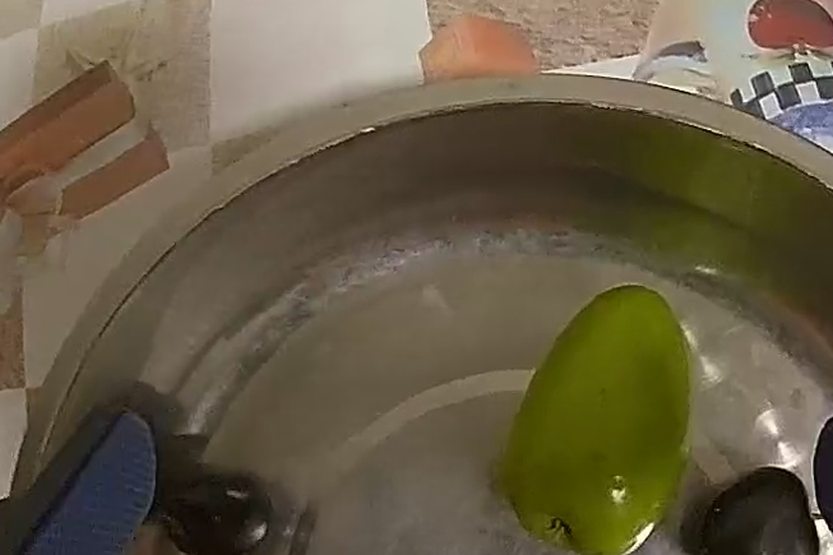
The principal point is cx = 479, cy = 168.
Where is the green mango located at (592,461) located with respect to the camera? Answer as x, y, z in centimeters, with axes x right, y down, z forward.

(2.2, 5.1, 14.1)

